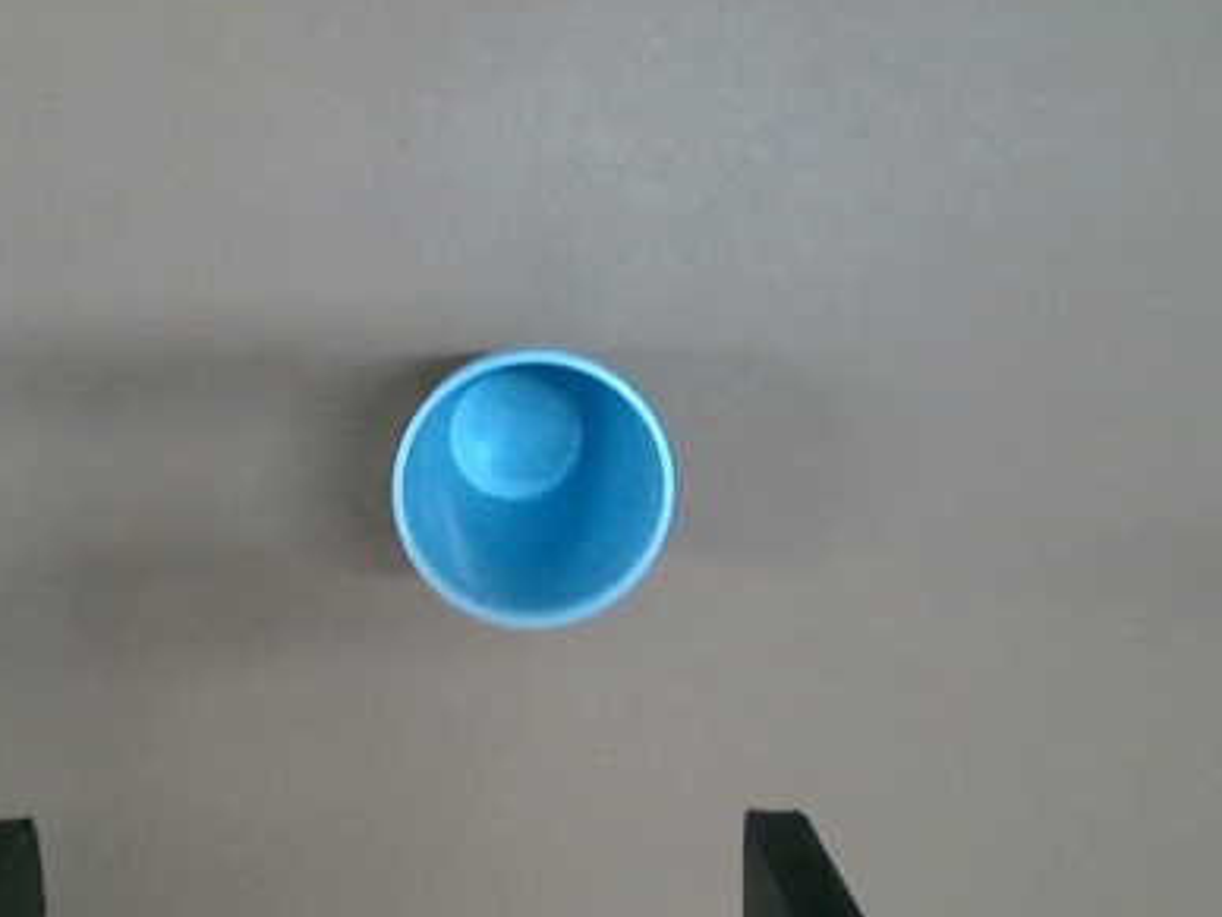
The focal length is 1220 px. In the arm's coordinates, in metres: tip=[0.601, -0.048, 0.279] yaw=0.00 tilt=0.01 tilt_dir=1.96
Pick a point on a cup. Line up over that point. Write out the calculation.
Cup: at (530, 493)
Spot straight below the gripper: (436, 508)
Offset right in the picture ≈ 0.033 m
Offset up in the picture ≈ -0.006 m
Picture right, in the arm's axes = (cos(yaw), sin(yaw)) = (cos(0.00), sin(0.00)) = (1.000, 0.000)
Picture up, in the arm's axes = (-sin(yaw), cos(yaw)) = (0.000, 1.000)
Move = offset right * picture right + offset up * picture up = 0.033 * (1.000, 0.000) + (-0.006) * (0.000, 1.000) = (0.033, -0.006) m
Goal = tip + move = (0.601, -0.048) + (0.033, -0.006) = (0.634, -0.054) m
Length of the move = sqrt(0.033^2 + (-0.006)^2) = 0.034 m
Already lined up (within 0.02 m)? 0.034 >= 0.02, so no
